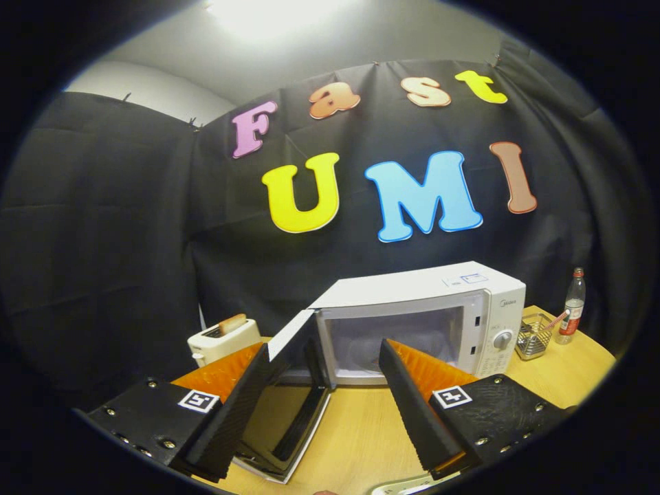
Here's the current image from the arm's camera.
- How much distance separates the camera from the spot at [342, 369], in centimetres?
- Approximately 39.7 cm.
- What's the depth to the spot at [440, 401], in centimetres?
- Approximately 6.0 cm.
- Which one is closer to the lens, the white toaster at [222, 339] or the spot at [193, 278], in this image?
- The white toaster at [222, 339].
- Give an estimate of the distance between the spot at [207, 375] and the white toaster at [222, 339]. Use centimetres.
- Approximately 44.4 cm.
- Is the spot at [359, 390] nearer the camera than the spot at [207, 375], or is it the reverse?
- The spot at [207, 375].
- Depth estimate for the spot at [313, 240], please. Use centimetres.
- Approximately 78.3 cm.
